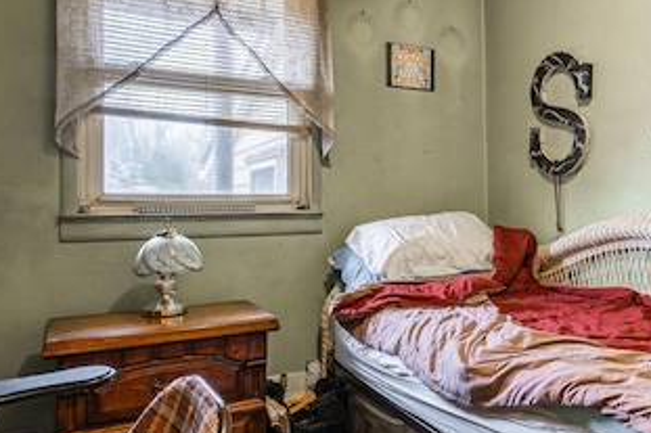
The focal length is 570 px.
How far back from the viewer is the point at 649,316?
6.31 ft

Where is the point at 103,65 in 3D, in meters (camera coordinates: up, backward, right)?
(0.66, -2.74, -0.91)

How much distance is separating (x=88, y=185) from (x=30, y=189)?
21cm

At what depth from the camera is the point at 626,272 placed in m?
2.36

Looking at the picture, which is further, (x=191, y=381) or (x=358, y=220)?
(x=358, y=220)

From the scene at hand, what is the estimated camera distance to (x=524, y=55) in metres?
3.15

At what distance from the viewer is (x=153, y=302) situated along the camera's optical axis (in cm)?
285

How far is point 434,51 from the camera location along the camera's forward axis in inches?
132

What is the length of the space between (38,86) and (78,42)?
245mm

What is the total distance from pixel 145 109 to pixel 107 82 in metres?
0.18

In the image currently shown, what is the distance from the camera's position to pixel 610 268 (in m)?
2.45

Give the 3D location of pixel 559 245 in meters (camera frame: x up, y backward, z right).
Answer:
(-0.15, -2.70, 1.19)

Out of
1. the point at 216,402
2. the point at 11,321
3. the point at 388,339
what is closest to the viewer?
the point at 216,402

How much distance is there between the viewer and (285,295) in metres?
3.07

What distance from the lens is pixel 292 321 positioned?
3.08m

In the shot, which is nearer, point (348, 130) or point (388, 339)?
point (388, 339)

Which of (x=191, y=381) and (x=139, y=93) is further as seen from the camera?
(x=139, y=93)

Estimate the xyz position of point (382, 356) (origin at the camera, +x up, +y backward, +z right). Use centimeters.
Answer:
(-55, -225, 24)

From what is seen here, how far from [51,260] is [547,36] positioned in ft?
8.68

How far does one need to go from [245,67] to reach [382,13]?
0.86 m

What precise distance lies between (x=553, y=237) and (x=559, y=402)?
5.96 ft

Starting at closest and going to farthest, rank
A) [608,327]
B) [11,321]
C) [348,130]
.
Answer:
[608,327] < [11,321] < [348,130]

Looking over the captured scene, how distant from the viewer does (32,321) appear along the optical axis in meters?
2.71
